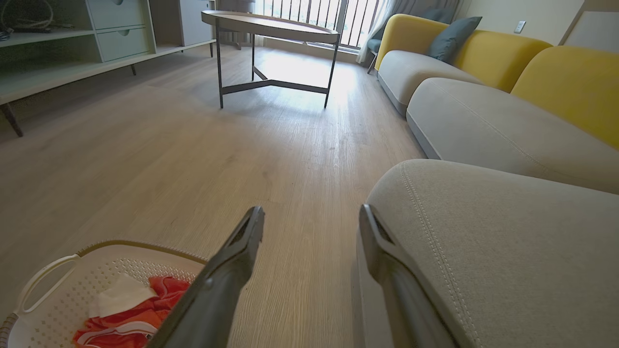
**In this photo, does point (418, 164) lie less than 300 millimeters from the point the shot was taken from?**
no

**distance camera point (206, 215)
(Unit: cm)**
about 75 centimeters

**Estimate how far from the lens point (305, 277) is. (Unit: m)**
about 0.62 meters

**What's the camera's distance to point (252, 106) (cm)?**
about 153 centimeters

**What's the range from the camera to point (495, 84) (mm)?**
about 1561 millimeters

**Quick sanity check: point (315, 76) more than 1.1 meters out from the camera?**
yes

